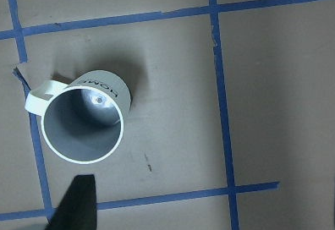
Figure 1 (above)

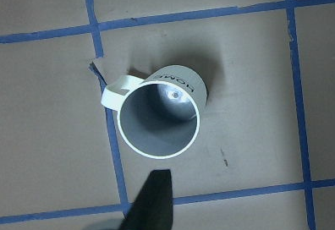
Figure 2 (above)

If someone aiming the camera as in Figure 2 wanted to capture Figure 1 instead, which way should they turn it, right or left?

Right.

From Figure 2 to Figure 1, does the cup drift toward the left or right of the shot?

Left.

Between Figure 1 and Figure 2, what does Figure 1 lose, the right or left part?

Left.

